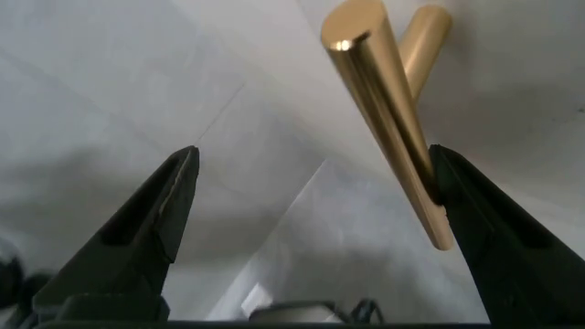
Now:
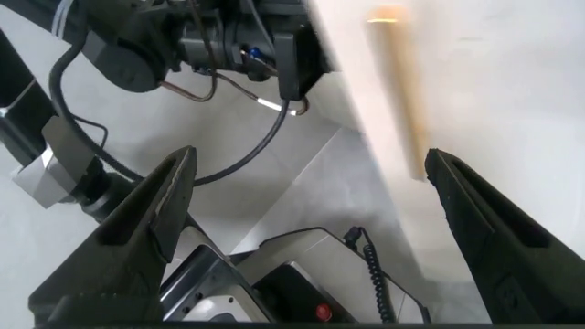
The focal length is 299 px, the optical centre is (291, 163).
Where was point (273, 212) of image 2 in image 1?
[259, 257]
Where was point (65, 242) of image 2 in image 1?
out of view
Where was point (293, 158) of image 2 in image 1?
[277, 197]
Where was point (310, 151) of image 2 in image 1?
[297, 185]
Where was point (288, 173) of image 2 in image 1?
[273, 212]
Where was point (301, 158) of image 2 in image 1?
[286, 195]
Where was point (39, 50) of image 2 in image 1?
out of view
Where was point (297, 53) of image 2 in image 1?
out of view
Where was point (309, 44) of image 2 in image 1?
out of view
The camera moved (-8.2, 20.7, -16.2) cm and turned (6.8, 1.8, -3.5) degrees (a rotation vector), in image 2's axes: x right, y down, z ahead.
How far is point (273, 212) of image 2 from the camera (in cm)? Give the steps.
In image 1: (259, 257)
Lens distortion: small
Without the rotation = (259, 257) rotated by (-6.8, -1.8, 3.5) degrees = (241, 296)
Shift in y = 296 − 212 = 84 px
Pixels from centre = 296 − 163 = 133 px
Depth = (focal length × move down − pixels from centre × move ahead) ÷ shift = (299 × 20.7 − 133 × (-16.2)) ÷ 84 = (6189.3 − (-2154.6)) ÷ 84 = 8343.9 ÷ 84 = 99.3 cm
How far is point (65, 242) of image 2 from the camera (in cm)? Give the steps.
In image 1: out of view, so can't triangulate
Depth by eye ≈ 69.7 cm
